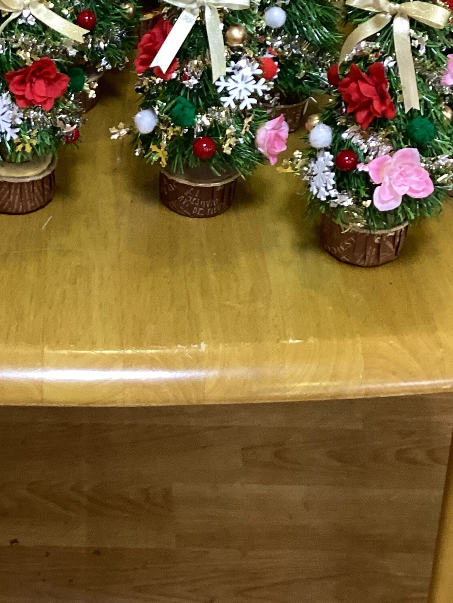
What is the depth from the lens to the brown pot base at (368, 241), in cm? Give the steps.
Opposite edges: (320, 238), (402, 247)
Real size across the line of sight ≈ 5.3 cm
Size in pixels = √((402 - 320)² + (247 - 238)²) = 82 px
Focal length ≈ 1180 px
Depth = focal length × real size / size in pixels = 1180 × 5.3 / 82 = 76.3 cm
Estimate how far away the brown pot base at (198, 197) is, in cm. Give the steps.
Opposite edges: (159, 190), (234, 194)
Real size across the line of sight ≈ 5.0 cm
Size in pixels = √((234 - 159)² + (194 - 190)²) = 75 px
Depth = focal length × real size / size in pixels = 1180 × 5.0 / 75 = 78.7 cm
